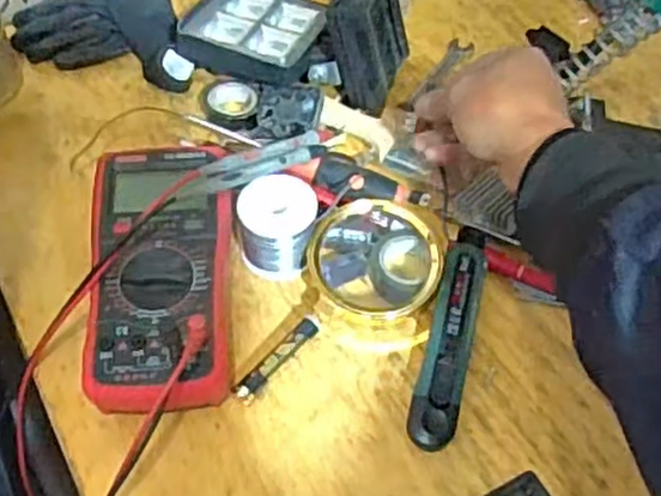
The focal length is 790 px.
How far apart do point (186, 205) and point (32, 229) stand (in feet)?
0.434

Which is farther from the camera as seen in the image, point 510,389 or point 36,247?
point 36,247

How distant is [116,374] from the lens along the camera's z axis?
1.517 feet

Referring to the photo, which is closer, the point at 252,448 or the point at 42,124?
the point at 252,448

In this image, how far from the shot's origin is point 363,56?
1.962 ft

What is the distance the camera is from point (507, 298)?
0.544 meters

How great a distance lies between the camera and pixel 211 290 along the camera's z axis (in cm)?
50.0

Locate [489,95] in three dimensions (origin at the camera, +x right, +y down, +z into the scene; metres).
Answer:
(0.096, -0.092, 0.474)

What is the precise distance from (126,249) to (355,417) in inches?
7.08

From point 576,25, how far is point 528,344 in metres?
0.342

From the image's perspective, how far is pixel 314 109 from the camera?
24.19 inches

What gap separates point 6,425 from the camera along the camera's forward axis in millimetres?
535

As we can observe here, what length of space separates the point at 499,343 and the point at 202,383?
0.197m

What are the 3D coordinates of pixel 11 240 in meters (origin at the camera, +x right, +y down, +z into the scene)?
(-0.231, -0.006, 0.572)

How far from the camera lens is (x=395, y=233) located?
0.556m

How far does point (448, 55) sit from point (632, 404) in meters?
0.428

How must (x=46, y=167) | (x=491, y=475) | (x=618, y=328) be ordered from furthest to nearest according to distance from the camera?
1. (x=46, y=167)
2. (x=491, y=475)
3. (x=618, y=328)

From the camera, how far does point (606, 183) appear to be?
38.2 cm

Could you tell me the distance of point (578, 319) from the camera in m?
0.380

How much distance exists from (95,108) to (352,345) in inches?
11.97

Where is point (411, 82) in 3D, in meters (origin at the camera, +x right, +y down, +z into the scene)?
(0.069, -0.141, 0.672)

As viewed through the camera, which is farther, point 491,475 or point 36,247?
point 36,247

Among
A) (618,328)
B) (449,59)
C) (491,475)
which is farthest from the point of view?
(449,59)
